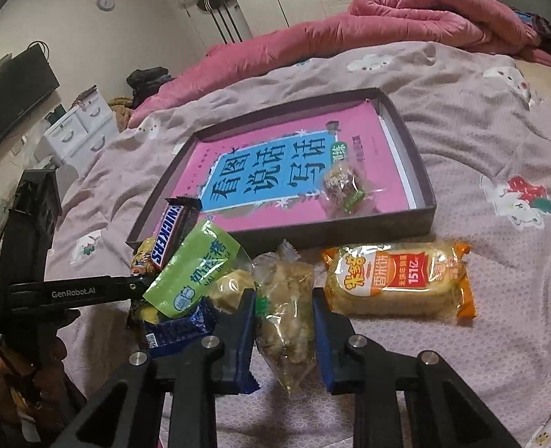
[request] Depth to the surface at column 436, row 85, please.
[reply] 10.1 inches
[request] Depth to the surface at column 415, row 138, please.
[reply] 8.7 inches
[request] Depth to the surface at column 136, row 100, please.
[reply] 61.6 inches
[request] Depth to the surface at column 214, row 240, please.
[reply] 7.0 inches
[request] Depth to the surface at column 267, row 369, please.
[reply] 5.4 inches
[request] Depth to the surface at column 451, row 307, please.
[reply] 4.2 inches
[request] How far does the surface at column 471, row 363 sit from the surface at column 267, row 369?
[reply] 5.0 inches
